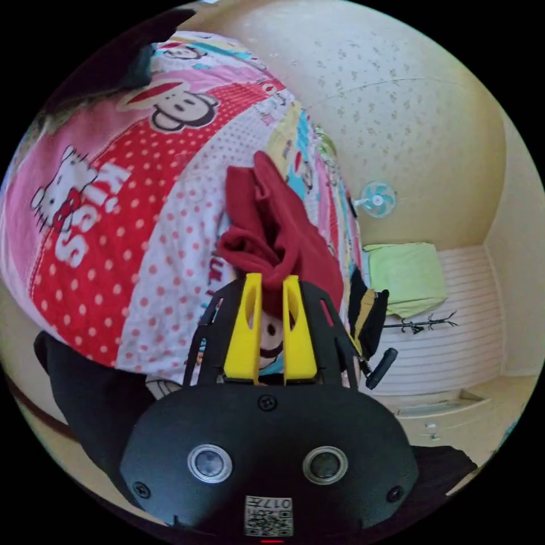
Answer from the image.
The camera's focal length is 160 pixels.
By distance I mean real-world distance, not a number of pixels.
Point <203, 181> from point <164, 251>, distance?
10.5 cm.
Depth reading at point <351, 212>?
123.5 cm.
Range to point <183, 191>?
14.4 cm.
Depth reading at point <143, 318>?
10.7 cm.
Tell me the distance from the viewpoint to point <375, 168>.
106.7 cm.
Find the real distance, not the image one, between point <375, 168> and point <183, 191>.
163.0 cm.
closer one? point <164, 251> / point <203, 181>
Point <164, 251>.
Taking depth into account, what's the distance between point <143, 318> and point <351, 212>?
149.8 cm.
